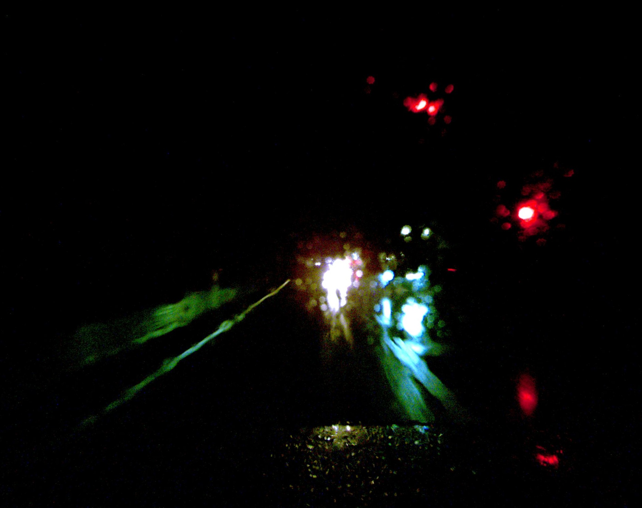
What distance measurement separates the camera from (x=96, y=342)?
4.33 meters

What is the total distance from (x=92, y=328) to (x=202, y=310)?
383 cm

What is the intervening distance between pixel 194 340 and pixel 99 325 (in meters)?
2.25

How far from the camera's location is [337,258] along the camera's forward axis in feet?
158

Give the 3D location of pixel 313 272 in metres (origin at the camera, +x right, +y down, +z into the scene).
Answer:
(-0.88, 2.29, 37.38)

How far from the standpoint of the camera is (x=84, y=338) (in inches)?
162

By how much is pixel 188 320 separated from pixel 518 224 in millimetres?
10604

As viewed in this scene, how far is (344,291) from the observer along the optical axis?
1645cm

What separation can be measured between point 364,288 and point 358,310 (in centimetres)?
4217

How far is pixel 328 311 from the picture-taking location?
10135 mm

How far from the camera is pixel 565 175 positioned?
10.1 m

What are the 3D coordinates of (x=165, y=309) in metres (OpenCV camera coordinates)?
(-3.14, 1.12, 6.30)

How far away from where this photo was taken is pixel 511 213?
34.2 meters

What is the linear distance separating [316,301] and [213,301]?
4.81 m

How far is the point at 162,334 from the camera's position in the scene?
20.0 feet

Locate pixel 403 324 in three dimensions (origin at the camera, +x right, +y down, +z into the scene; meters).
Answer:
(2.16, 1.85, 7.99)

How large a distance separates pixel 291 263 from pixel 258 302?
49098 millimetres

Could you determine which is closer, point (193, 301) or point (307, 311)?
point (193, 301)

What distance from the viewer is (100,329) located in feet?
14.5
